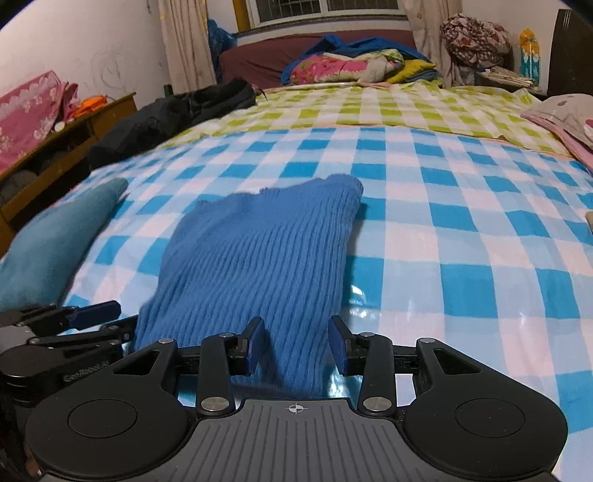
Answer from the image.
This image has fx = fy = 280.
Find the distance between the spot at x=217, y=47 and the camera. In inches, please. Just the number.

71.3

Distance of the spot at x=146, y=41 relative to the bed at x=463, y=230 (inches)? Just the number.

106.5

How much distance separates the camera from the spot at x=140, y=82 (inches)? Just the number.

67.2

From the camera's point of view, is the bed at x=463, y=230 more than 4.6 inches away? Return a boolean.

true

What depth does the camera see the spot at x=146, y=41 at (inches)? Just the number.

62.0

